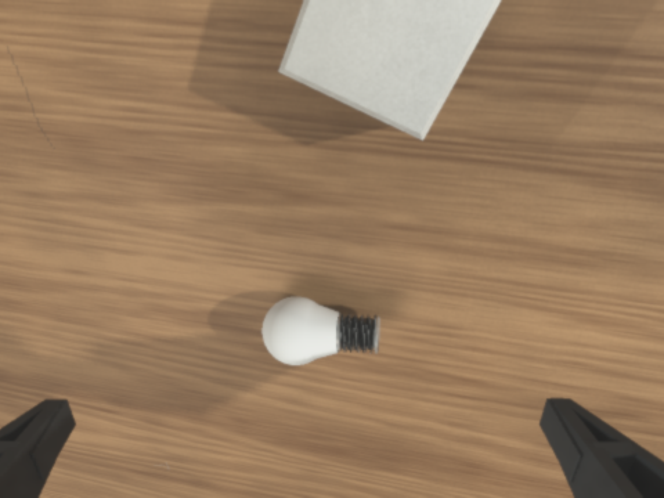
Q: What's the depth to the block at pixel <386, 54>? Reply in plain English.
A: Depth: 9.3 cm.
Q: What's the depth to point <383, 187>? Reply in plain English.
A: Depth: 12.9 cm.
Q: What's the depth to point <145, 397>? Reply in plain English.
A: Depth: 18.2 cm.
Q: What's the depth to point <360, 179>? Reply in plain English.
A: Depth: 12.9 cm.
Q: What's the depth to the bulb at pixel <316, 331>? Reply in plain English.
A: Depth: 13.4 cm.
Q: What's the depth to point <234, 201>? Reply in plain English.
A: Depth: 13.7 cm.
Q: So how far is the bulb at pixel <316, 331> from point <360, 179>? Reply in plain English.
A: Roughly 4.5 cm.
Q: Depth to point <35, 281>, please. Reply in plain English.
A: About 16.3 cm.
